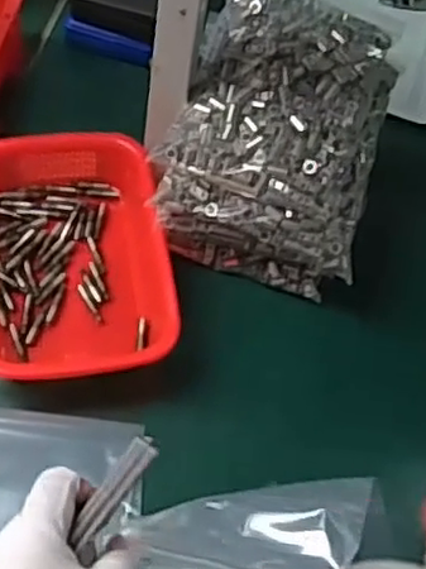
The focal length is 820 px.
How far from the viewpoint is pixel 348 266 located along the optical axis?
637 millimetres

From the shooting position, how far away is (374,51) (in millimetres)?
690

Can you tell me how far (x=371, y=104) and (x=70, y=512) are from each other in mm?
424

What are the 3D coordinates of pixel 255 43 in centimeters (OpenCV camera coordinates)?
(3.5, -19.5, 65.5)

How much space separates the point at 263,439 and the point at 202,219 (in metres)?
0.20

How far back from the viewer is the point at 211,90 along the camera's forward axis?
643mm

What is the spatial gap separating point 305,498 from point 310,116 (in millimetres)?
292

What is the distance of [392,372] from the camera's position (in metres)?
0.74

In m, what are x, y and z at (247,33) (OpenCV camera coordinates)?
(0.028, -0.205, 0.661)

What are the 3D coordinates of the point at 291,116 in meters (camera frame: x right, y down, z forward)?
(0.060, -0.129, 0.629)

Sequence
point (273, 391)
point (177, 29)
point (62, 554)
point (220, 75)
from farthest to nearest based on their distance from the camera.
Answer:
point (273, 391)
point (220, 75)
point (177, 29)
point (62, 554)

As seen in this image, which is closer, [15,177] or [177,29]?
[177,29]

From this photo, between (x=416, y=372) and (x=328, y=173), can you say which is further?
(x=416, y=372)

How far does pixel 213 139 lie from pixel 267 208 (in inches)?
2.61

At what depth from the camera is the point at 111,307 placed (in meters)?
0.67

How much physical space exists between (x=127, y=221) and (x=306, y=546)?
13.48 inches

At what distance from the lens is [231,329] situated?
70.7cm

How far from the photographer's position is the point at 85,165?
0.71 meters

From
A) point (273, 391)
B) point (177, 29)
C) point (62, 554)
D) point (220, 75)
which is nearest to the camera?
point (62, 554)

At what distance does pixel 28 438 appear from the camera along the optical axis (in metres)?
0.62

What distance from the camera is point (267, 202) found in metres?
0.62

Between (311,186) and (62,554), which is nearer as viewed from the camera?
(62,554)

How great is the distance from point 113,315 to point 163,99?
0.18 meters
